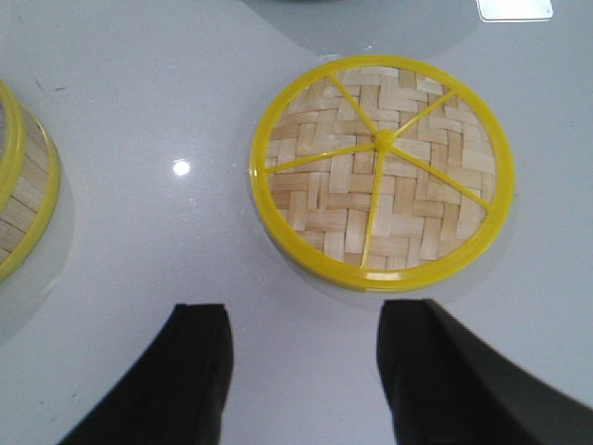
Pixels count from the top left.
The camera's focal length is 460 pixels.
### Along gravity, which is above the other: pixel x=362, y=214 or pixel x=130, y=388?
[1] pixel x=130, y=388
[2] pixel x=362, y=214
1

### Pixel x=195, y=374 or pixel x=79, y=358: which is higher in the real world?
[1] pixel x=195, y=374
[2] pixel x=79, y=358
1

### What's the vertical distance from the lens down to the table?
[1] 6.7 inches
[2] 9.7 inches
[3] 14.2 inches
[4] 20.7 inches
3

